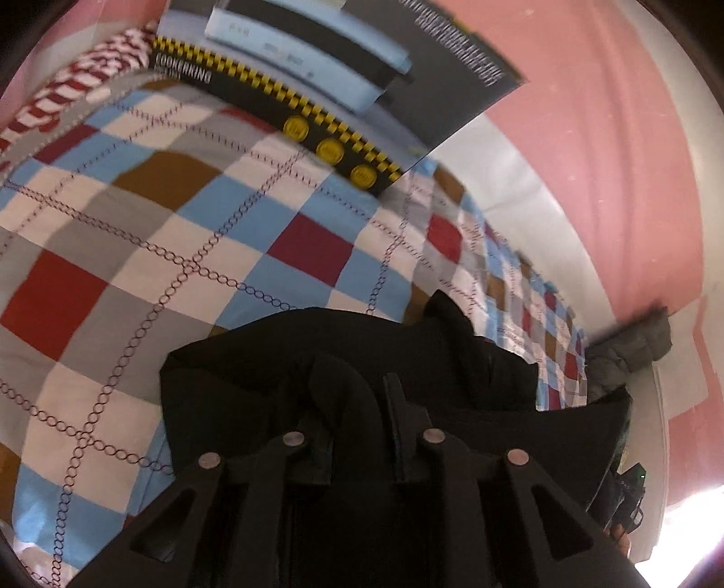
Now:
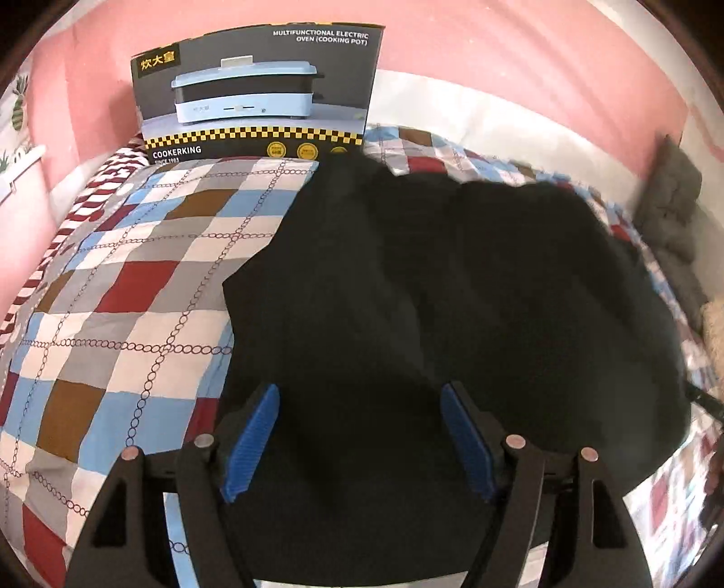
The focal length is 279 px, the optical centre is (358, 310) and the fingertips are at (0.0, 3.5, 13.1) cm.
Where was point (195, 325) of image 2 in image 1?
[117, 417]
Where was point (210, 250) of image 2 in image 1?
[153, 279]
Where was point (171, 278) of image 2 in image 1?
[93, 313]
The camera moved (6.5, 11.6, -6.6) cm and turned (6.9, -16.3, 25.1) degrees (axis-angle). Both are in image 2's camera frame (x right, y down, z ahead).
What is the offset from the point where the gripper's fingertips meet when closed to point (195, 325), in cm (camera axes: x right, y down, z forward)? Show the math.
In image 1: (117, 417)
Lens distortion: too large to triangulate
Depth ≈ 19.9 cm
Right of the camera ≈ -13.2 cm
Down from the camera ≈ 1.2 cm
From the fingertips = (right, down, depth) - fingertips = (-13.2, 1.2, 19.9) - (0.0, 3.5, 13.1) = (-13.2, -2.3, 6.8) cm
Between the fingers? no
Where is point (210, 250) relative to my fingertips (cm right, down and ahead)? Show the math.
In image 1: (153, 279)
Lens distortion: too large to triangulate
Depth ≈ 25.6 cm
Right of the camera ≈ -15.3 cm
Down from the camera ≈ -6.3 cm
From the fingertips = (right, down, depth) - fingertips = (-15.3, -6.3, 25.6) - (0.0, 3.5, 13.1) = (-15.3, -9.8, 12.5) cm
Between the fingers? no
